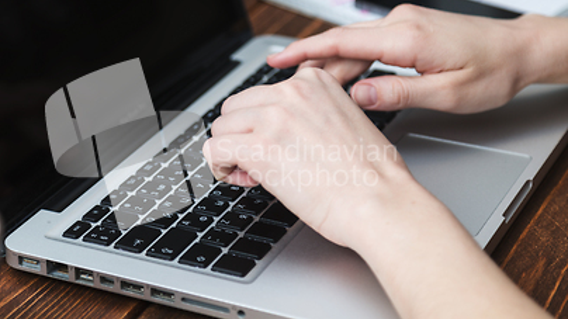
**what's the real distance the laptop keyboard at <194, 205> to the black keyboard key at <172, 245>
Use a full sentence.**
Measured point to point, the laptop keyboard at <194, 205> and the black keyboard key at <172, 245> are 41 millimetres apart.

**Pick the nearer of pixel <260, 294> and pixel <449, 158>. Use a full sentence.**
For pixel <260, 294> versus pixel <449, 158>, closer to the camera is pixel <260, 294>.

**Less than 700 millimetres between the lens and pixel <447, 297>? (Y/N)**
Y

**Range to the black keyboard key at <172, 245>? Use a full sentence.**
The camera's distance to the black keyboard key at <172, 245> comes out to 557 millimetres.

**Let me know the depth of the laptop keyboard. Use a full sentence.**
Seen from the camera, the laptop keyboard lies at a depth of 592 millimetres.

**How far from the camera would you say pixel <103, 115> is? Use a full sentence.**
The scene depth at pixel <103, 115> is 657 millimetres.

